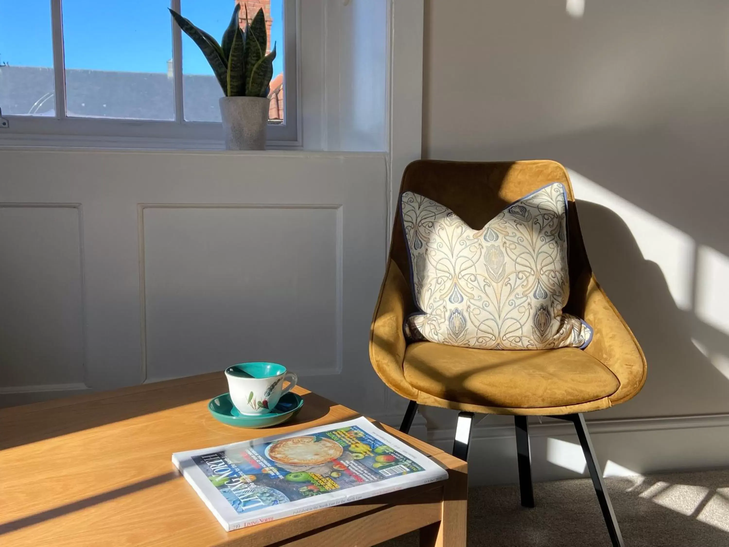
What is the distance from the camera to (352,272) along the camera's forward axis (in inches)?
69.6

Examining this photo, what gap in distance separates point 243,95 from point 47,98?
628 millimetres

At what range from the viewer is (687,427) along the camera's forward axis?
75.4 inches

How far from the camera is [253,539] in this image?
64cm

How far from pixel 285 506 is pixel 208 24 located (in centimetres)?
173

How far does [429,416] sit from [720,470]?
0.92m

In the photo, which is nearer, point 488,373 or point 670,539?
point 488,373

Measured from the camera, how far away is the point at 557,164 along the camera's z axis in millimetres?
1604

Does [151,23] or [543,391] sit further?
[151,23]

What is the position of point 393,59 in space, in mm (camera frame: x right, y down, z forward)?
(76, -567, 1680)

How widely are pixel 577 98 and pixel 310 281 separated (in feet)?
2.98

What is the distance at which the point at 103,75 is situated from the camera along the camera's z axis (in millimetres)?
1934

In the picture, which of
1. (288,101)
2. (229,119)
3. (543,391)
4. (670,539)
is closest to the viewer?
(543,391)

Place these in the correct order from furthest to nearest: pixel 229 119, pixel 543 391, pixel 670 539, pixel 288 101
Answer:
pixel 288 101, pixel 229 119, pixel 670 539, pixel 543 391

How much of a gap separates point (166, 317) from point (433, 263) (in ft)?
2.36

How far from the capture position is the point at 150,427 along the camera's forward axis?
0.92 meters

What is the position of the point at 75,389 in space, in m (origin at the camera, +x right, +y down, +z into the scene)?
(-0.75, 0.30, 1.65)

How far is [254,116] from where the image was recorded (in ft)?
5.77

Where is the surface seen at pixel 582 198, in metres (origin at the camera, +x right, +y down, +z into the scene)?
(0.62, -0.22, 1.82)

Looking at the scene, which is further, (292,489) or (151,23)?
(151,23)

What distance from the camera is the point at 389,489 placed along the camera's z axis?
0.72 m

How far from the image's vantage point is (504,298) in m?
1.45

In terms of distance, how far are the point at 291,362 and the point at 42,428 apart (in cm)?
90
